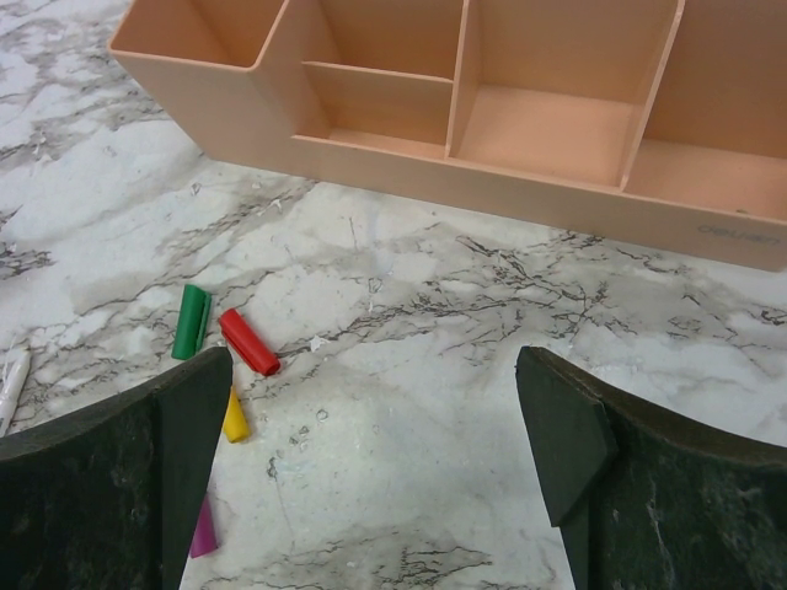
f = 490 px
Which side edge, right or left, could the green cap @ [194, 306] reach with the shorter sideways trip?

Left.

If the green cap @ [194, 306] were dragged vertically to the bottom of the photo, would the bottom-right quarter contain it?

No.

